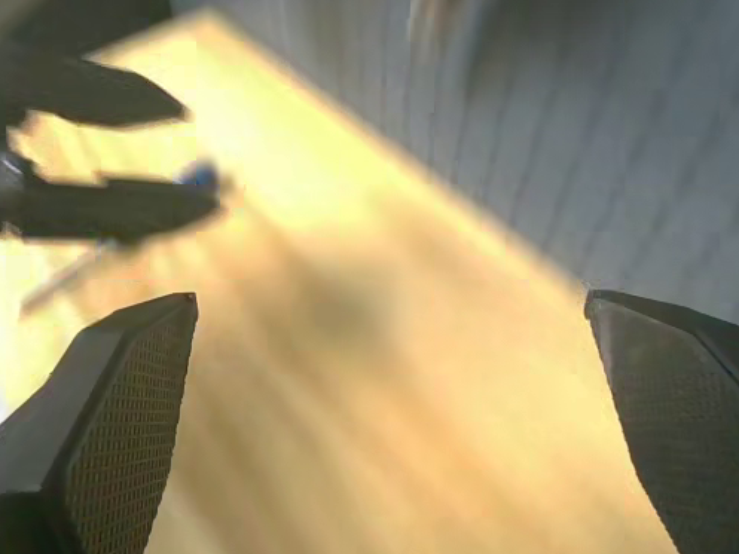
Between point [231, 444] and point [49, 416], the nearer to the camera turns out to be point [49, 416].
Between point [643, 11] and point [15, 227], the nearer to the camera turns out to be point [15, 227].
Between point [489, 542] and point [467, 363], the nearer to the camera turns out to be point [489, 542].
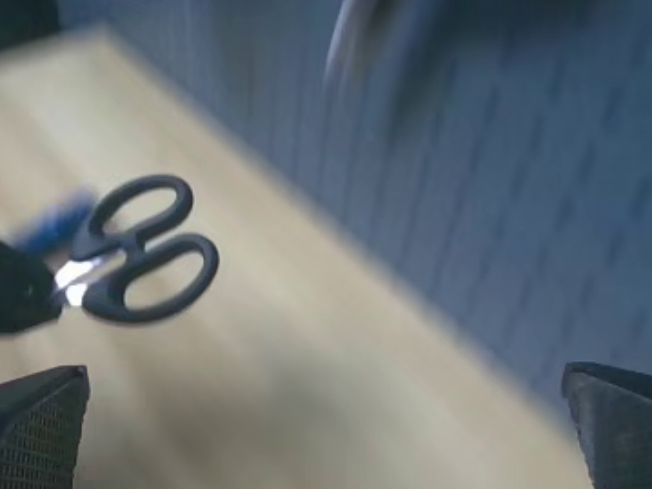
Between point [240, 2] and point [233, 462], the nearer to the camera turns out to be point [233, 462].
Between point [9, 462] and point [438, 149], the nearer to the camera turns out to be point [9, 462].
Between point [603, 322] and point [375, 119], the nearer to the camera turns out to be point [603, 322].
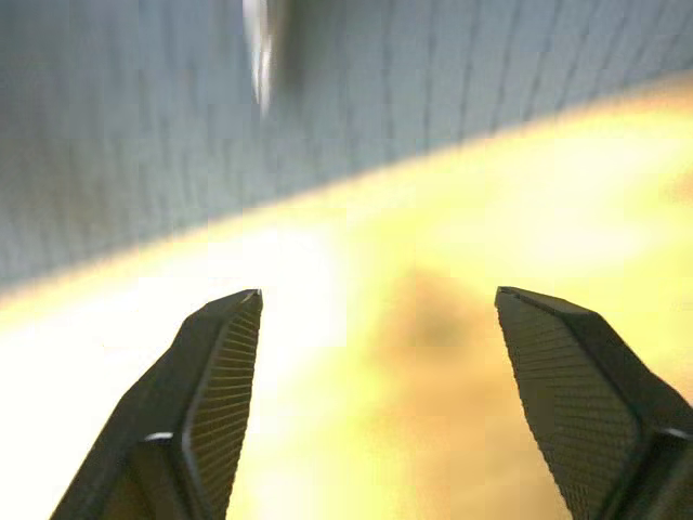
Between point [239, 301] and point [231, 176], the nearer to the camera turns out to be point [239, 301].
